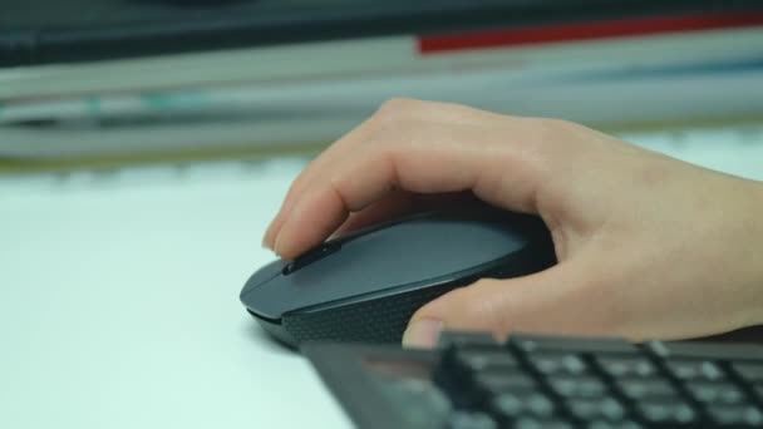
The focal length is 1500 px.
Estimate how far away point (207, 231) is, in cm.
58.6
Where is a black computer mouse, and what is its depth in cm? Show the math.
Pixel: (392, 274)
Edge pixels: (249, 311), (547, 231)
Size in pixels = sqrt((547 - 249)^2 + (311 - 231)^2) = 309 px
Real size ≈ 9.3 cm
Depth = focal length * real size / size in pixels = 1500 * 9.3 / 309 = 45.1 cm
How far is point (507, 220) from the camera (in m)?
0.469
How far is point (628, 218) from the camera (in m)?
0.437
